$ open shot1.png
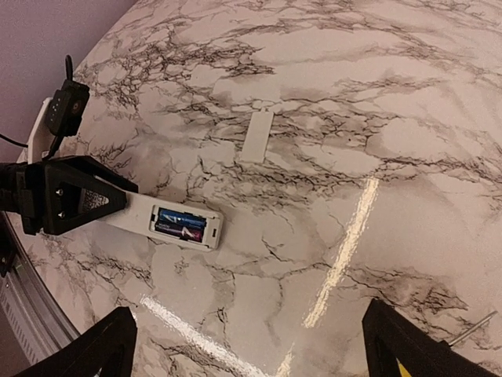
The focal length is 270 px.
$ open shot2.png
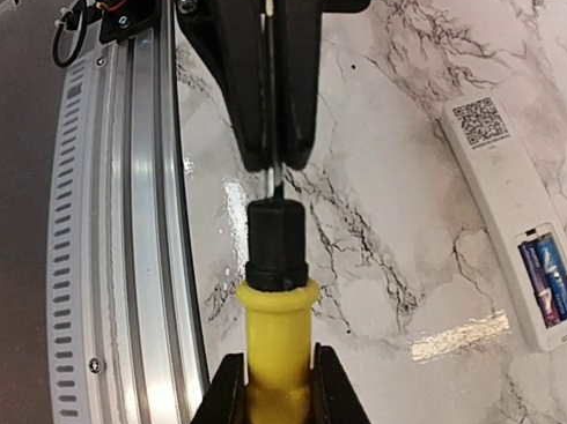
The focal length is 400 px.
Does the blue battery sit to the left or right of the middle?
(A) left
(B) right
B
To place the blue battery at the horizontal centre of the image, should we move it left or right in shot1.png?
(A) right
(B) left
A
